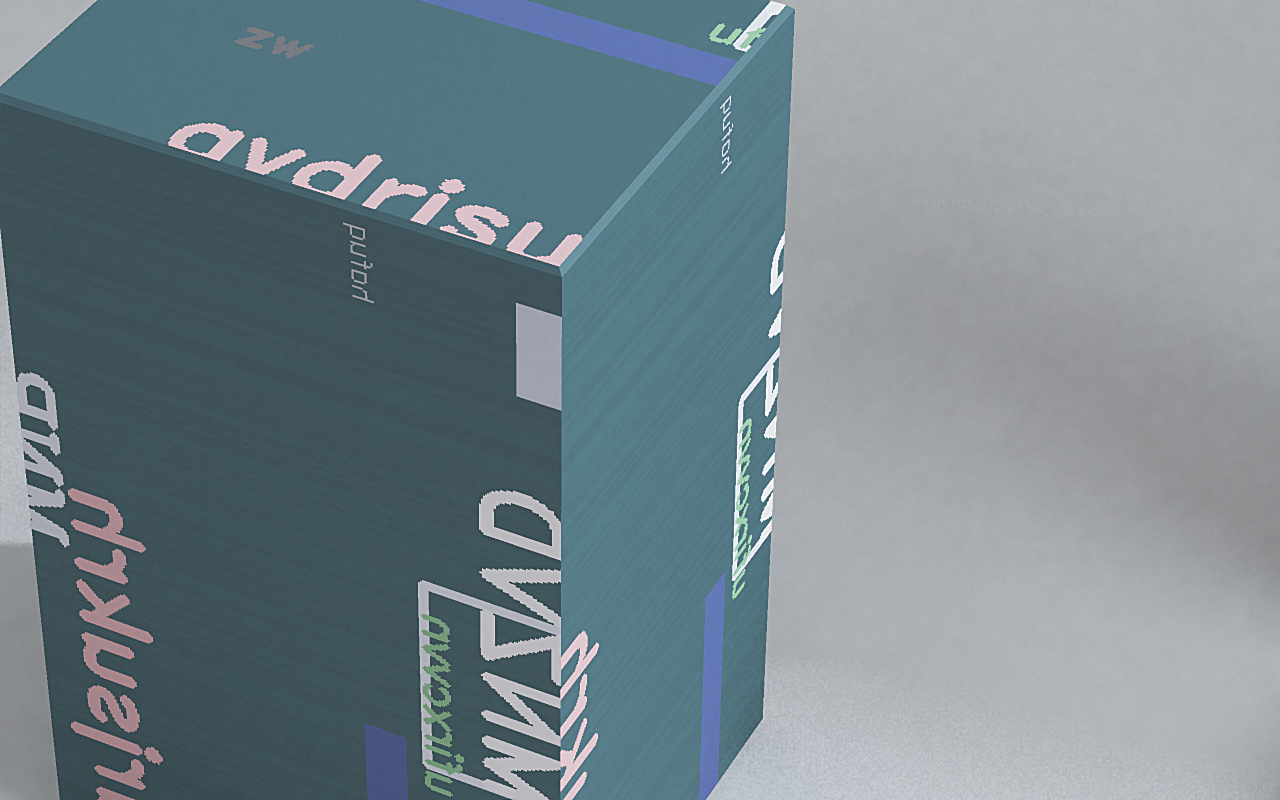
Input: What's the as-the-crow-flies distance from the surface at 57,435 to the surface at 185,458? In inches, please.
Output: Taking depth into account, the surface at 57,435 and the surface at 185,458 are 0.8 inches apart.
Input: How far into the scene is the surface at 13,314, counting from the camera? In inches, please.
Output: The photo places the surface at 13,314 at a depth of 20.2 inches.
Input: What is the distance between the camera and the surface at 449,240? In inches, please.
Output: Relative to the camera, the surface at 449,240 sits at a depth of 18.6 inches.
